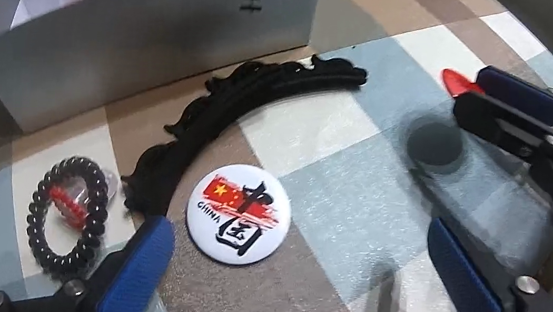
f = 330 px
For the round badge, the width is 42 mm.
Measured in 3D, the distance from the grey box at (57, 51) to the round badge at (239, 206) is 108 mm.
